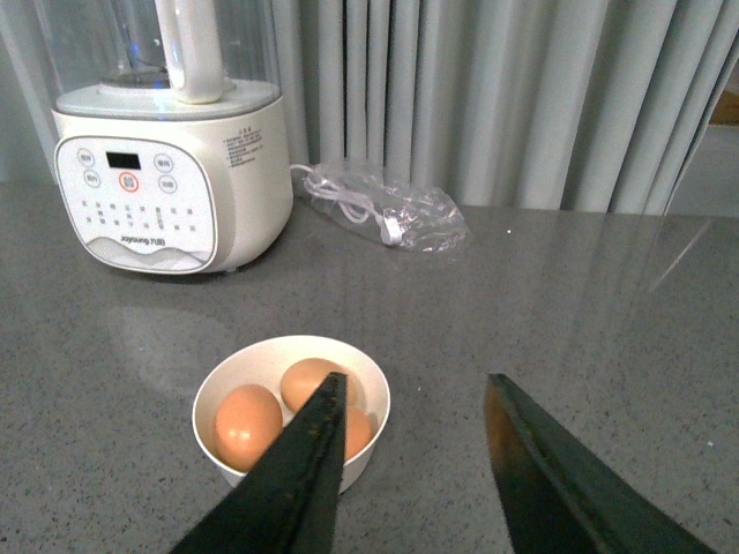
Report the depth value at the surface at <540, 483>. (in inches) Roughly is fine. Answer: 3in
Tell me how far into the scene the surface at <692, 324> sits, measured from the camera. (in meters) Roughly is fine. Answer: 0.44m
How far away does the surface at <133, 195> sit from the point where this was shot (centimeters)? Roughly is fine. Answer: 41cm
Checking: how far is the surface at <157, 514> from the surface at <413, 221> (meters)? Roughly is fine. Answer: 0.39m
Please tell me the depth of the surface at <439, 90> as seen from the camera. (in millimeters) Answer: 606mm
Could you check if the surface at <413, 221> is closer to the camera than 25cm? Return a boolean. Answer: False
